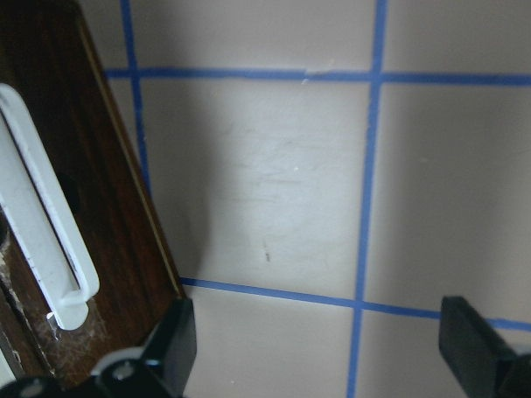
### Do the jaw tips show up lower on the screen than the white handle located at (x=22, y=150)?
yes

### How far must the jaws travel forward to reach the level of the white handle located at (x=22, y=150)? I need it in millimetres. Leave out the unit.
118

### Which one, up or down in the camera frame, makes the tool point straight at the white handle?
up

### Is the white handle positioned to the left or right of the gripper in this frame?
left

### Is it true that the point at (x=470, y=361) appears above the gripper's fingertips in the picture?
no

